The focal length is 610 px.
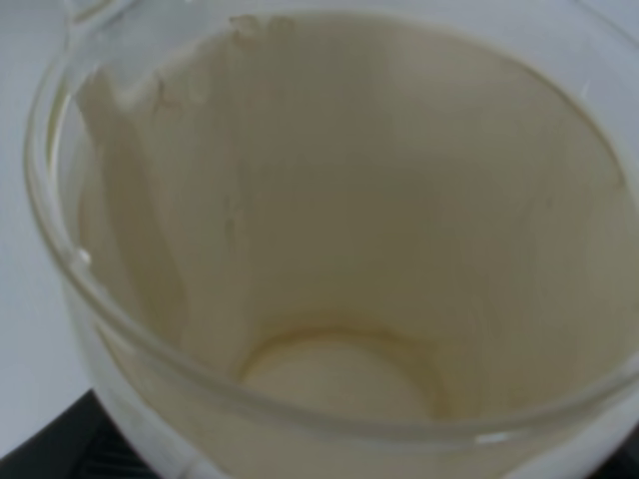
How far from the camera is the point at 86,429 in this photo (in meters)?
0.087

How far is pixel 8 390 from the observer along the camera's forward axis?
0.819 ft

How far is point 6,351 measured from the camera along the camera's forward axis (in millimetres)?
253

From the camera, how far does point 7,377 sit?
9.88 inches

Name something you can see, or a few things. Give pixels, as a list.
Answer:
- cream cup [339, 248]

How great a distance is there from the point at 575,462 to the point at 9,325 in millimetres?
231

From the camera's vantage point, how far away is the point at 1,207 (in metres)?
0.256

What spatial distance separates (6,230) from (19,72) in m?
0.066

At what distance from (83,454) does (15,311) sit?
7.80 inches

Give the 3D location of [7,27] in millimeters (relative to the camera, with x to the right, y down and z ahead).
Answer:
(-130, -88, 254)

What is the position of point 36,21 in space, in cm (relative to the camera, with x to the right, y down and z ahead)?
(-12.1, -9.2, 26.0)

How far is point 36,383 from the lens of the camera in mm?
253

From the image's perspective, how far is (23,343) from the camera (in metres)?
0.256

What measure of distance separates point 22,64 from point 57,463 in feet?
0.735

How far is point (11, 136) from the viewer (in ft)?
0.838
